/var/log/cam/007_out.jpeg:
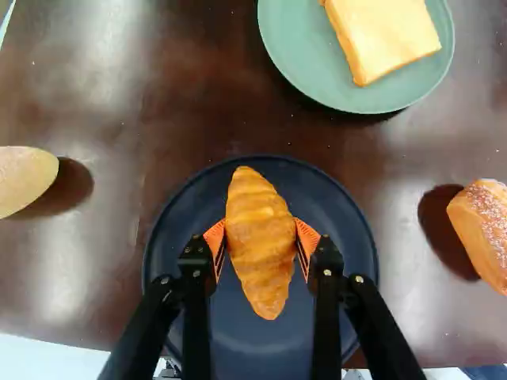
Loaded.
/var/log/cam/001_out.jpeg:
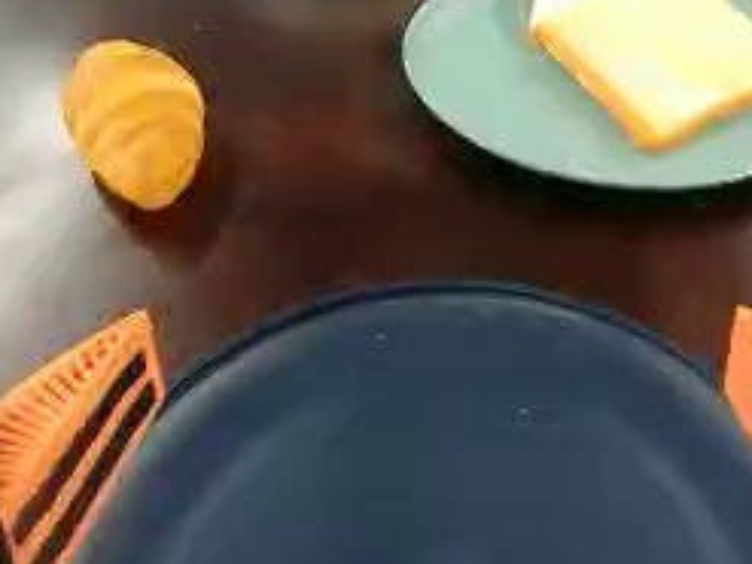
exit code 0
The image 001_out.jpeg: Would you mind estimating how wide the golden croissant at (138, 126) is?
Approx. 8.2 cm.

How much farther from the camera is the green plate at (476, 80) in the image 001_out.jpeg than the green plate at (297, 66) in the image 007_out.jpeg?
19.8 cm.

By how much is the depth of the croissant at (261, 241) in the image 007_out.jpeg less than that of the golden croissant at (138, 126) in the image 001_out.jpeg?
20.1 cm.

